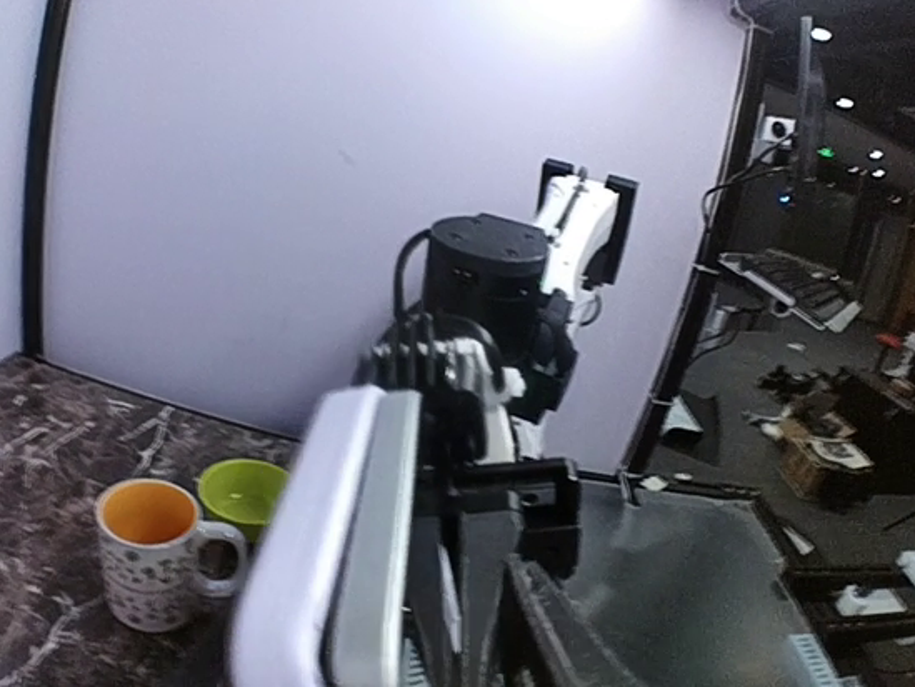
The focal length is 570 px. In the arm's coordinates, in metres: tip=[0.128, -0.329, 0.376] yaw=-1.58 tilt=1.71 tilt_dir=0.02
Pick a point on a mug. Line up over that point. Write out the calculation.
Mug: pixel (147, 602)
Where the gripper would land: below the picture
Offset right in the picture ≈ -0.147 m
Offset up in the picture ≈ 0.239 m
Picture right, in the arm's axes = (cos(yaw), sin(yaw)) = (cos(-1.58), sin(-1.58)) = (-0.009, -1.000)
Picture up, in the arm's axes = (-sin(yaw), cos(yaw)) = (1.000, -0.009)
Move = offset right × picture right + offset up × picture up = -0.147 × (-0.009, -1.000) + 0.239 × (1.000, -0.009) = (0.240, 0.145) m
New position = tip + move = (0.128, -0.329) + (0.240, 0.145) = (0.368, -0.184) m
Length of the move = √(0.240² + 0.145²) = 0.280 m
Lined up before the move (within 0.02 m)? 0.280 ≥ 0.02, so no
